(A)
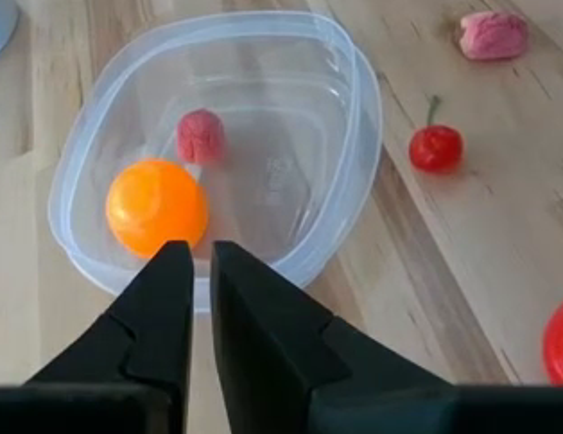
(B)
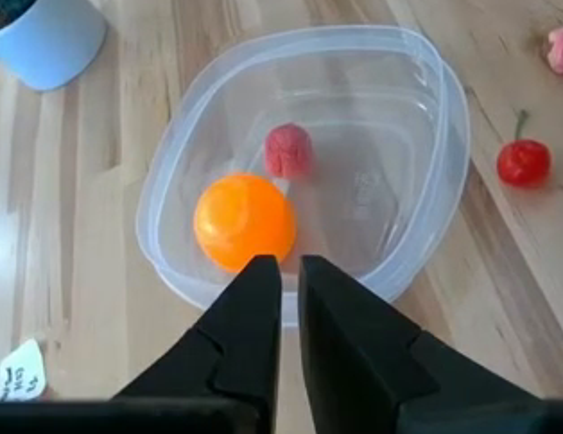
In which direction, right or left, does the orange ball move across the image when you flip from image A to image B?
Right.
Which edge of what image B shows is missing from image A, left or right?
Left.
